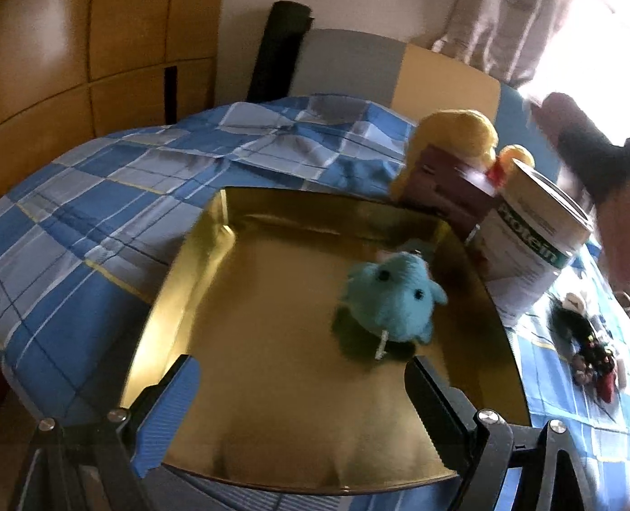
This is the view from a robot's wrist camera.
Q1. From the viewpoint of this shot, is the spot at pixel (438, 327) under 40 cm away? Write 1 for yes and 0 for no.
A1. 1

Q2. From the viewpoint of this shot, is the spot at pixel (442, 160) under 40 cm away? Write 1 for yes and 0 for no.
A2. 1

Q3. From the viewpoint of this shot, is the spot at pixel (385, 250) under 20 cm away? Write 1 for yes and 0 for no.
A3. 0

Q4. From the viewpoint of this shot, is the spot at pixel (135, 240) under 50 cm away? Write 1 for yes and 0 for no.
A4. 1

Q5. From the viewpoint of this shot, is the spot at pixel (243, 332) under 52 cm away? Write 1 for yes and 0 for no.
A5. 1

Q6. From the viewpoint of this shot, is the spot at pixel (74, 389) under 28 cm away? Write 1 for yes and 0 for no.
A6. 1

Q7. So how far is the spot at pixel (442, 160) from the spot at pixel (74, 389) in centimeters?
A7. 42.8

